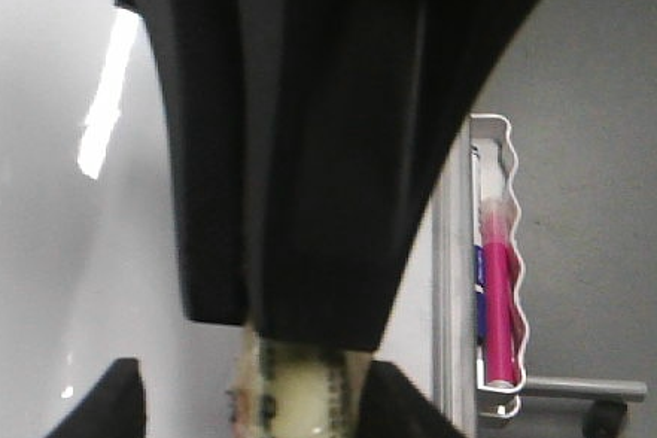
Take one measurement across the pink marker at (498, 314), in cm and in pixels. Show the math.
Physical span ≈ 11.4 cm
Opposite edges: (496, 200), (500, 386)
Span in the image = √((500 - 496)² + (386 - 200)²) = 186 px
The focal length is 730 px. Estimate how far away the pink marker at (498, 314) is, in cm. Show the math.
Distance = focal length × physical span / span in the image = 730 × 11.4 / 186 = 44.7 cm
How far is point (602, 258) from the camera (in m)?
1.12
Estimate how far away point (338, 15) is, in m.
0.11
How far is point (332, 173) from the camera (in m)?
0.12
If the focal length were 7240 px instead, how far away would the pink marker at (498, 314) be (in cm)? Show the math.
Distance = focal length × physical span / span in the image = 7240 × 11.4 / 186 = 443.7 cm
